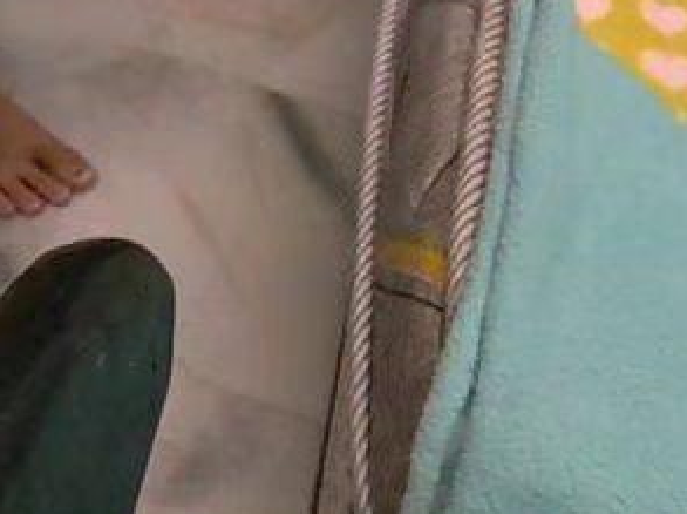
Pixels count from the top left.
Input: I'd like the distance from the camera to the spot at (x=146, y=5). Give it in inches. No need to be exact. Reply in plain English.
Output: 38 in, roughly.
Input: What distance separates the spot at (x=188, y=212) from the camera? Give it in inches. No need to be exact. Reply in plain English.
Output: Looks like 32 in.
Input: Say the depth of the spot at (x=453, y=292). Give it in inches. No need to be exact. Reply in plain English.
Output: 10 in.
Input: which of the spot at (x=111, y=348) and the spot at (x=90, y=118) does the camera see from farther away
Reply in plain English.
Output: The spot at (x=90, y=118), by depth.
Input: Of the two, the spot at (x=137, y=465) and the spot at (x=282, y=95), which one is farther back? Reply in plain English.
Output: The spot at (x=282, y=95) is more distant.
